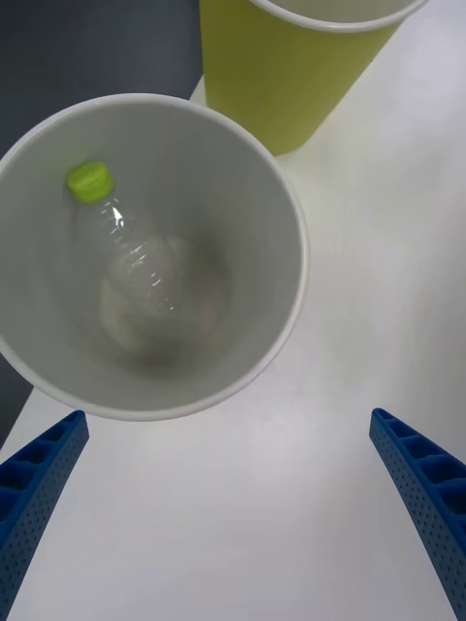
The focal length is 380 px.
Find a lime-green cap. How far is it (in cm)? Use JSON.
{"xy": [89, 181], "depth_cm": 27.9}
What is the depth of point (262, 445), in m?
0.458
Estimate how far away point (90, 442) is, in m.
0.436
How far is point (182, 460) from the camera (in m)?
0.445
